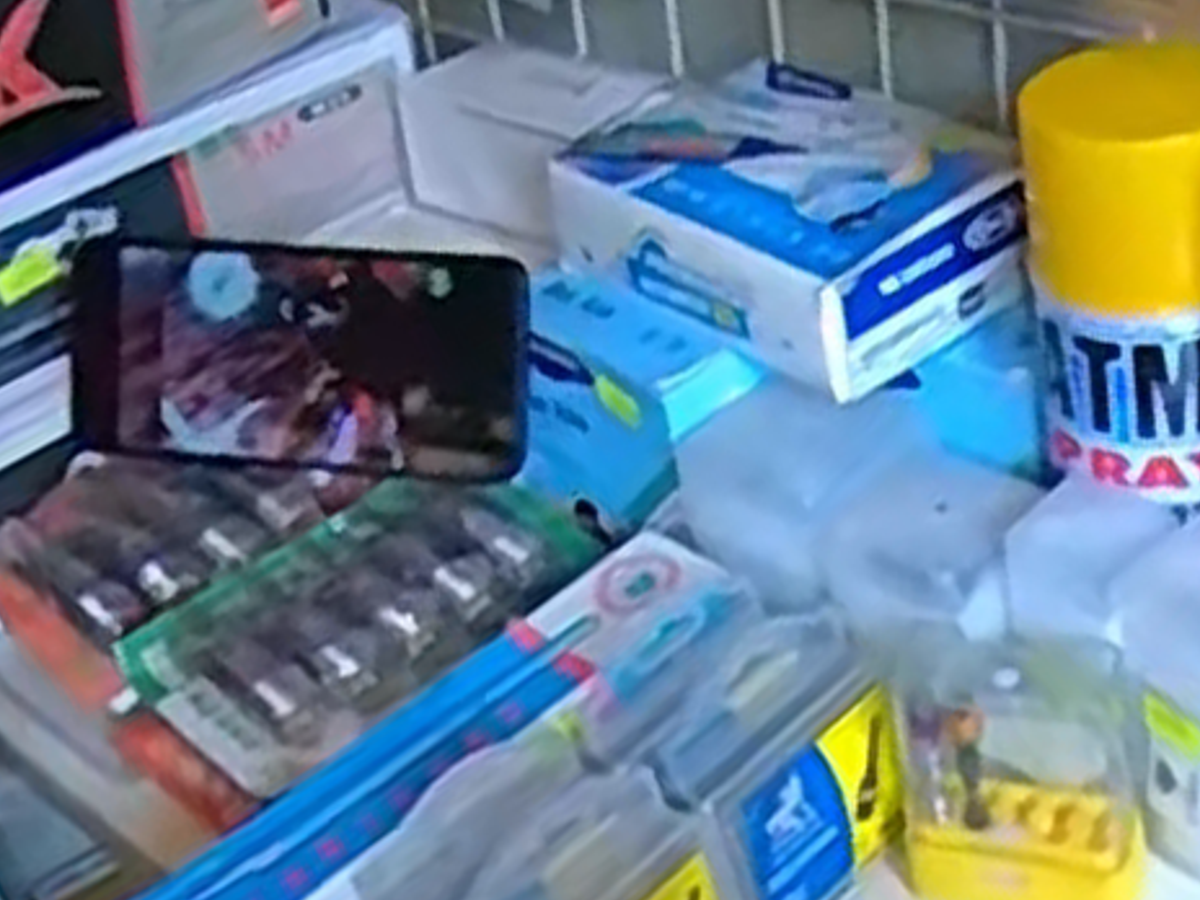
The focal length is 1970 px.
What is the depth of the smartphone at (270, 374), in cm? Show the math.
Edges: (70, 348), (528, 371)
Actual size parallel to the image plane ≈ 15.4 cm
Size in the image = √((528 − 70)² + (371 − 348)²) = 459 px
Depth = focal length × actual size / size in the image = 1970 × 15.4 / 459 = 66.1 cm
